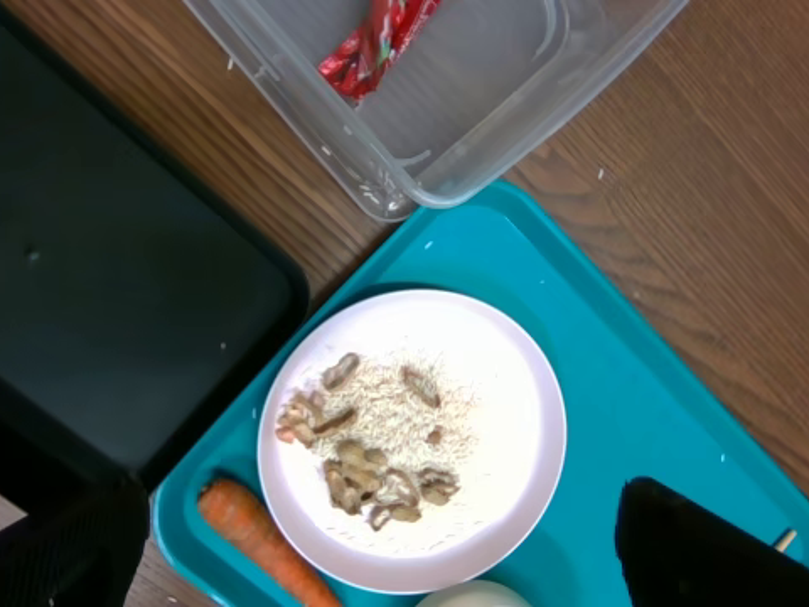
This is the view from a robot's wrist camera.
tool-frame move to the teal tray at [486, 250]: 6.3cm right / 4.7cm down / 24.9cm forward
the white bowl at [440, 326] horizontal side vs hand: right
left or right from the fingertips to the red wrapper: left
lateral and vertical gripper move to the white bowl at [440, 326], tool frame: 3.4cm right / 8.6cm down
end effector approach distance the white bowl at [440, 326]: 22.3cm
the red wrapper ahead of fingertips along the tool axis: 25.7cm
